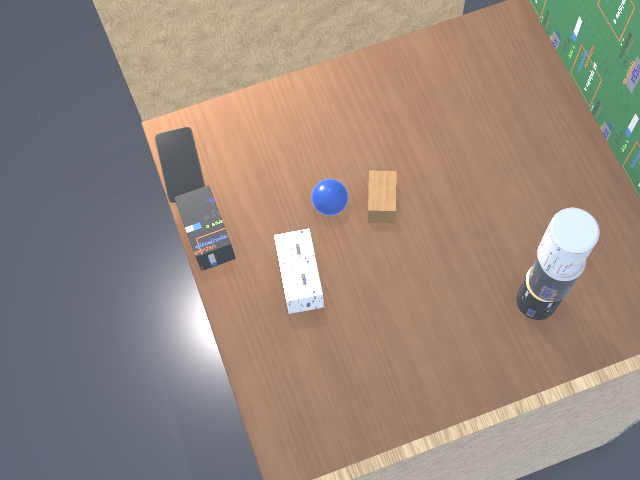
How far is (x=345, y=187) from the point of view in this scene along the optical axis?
176.3cm

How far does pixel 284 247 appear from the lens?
66.67 inches

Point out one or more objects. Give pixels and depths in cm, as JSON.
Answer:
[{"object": "phone", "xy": [179, 162], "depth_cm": 183.9}, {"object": "block", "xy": [382, 196], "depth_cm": 174.6}]

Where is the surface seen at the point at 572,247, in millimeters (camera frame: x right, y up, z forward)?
(375, -11, 1401)

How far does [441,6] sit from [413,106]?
0.612m

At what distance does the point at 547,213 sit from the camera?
1782mm

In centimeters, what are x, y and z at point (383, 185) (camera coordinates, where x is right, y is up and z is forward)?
(11.8, 10.1, 175.5)

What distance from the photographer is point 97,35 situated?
9.961 feet

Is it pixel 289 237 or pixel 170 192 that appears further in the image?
pixel 170 192

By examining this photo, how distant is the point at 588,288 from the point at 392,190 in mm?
400

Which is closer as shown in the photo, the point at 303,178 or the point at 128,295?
the point at 303,178

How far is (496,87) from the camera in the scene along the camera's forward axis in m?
1.890

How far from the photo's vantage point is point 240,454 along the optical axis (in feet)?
8.241

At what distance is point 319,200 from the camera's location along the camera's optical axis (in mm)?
1742

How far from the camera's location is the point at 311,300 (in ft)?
5.498

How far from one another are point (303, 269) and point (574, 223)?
49.3 cm

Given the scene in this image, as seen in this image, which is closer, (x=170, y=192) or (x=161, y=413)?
(x=170, y=192)

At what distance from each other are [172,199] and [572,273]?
76.3 cm
